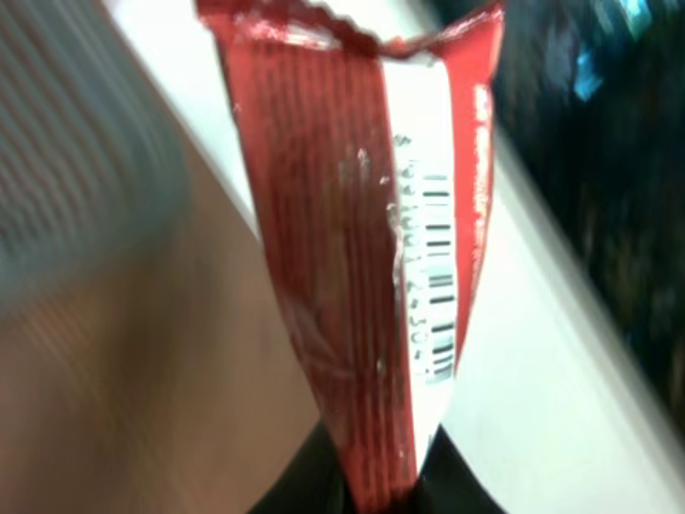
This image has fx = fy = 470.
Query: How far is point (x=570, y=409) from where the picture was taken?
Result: I'd estimate 65.5 cm.
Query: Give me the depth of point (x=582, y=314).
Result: The camera is 59.0 cm from point (x=582, y=314).
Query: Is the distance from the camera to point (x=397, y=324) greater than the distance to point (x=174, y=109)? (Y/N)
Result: N
